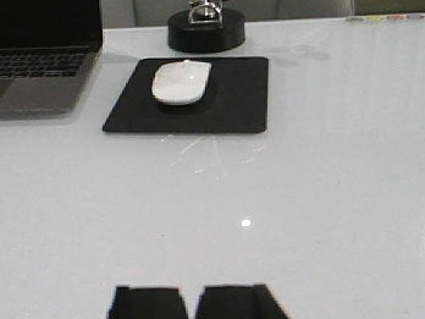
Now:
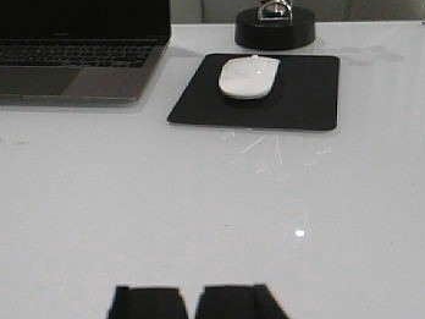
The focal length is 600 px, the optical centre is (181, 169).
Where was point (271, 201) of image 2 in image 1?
[207, 206]
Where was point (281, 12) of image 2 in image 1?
[211, 15]
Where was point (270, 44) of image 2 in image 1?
[202, 47]
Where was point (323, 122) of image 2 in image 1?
[255, 124]
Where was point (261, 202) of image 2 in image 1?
[198, 208]
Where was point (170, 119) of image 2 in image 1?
[105, 128]
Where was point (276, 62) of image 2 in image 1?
[207, 67]
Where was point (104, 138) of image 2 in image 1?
[39, 152]
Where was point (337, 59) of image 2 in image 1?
[267, 60]
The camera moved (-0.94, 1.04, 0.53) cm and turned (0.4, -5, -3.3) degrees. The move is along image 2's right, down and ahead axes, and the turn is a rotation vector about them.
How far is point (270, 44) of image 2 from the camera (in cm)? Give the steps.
Same point in image 1: (202, 47)
Lens distortion: small
Without the rotation = (202, 47) rotated by (-0.4, 5, 3.3) degrees = (262, 53)
Shift in y = 53 − 44 = 9 px, too small to triangulate
Depth ≈ 76.5 cm
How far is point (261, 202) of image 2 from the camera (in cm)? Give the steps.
Same point in image 1: (198, 208)
Lens distortion: small
Without the rotation = (198, 208) rotated by (-0.4, 5, 3.3) degrees = (248, 215)
Shift in x = 248 − 261 = -13 px
Pixels from centre = 248 − 181 = 67 px
Depth = (focal length × move right − pixels from centre × move ahead) / shift = (600 × (-0.94) − 67 × 0.53) / (-13) = (-564 − 35.51) / (-13) = -599.51 / (-13) = 46.1 cm
